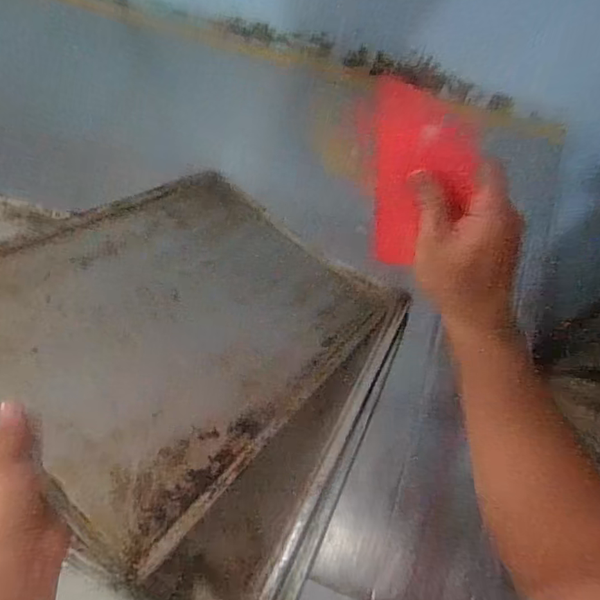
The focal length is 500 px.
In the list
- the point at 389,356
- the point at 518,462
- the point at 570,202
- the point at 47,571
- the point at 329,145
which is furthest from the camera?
the point at 329,145

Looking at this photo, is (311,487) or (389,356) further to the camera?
(389,356)

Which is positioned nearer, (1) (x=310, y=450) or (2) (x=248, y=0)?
(1) (x=310, y=450)

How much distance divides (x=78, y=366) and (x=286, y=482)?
271mm

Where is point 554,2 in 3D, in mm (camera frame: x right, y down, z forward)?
(374, -438, 742)

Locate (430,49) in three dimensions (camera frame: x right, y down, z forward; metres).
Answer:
(0.224, -0.431, 0.859)

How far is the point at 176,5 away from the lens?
91.3cm

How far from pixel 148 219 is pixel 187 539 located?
0.370m

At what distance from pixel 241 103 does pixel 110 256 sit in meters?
0.564

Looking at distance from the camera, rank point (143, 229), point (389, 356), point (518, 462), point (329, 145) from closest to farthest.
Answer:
1. point (518, 462)
2. point (143, 229)
3. point (389, 356)
4. point (329, 145)

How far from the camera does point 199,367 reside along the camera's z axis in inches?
19.56

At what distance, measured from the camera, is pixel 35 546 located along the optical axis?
1.064 feet

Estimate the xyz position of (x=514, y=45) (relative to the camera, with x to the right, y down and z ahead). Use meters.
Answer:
(0.344, -0.409, 0.809)

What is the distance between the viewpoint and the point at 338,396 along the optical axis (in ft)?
2.009

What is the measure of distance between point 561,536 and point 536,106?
71.1 centimetres

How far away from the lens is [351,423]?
2.005 feet

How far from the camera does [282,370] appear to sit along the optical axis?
0.533m

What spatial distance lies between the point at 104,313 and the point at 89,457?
155mm

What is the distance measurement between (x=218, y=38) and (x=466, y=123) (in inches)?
19.45

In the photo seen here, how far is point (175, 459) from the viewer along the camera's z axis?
41.8cm

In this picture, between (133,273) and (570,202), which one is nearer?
(133,273)

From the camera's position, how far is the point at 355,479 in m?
0.592

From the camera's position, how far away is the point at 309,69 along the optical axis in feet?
3.028
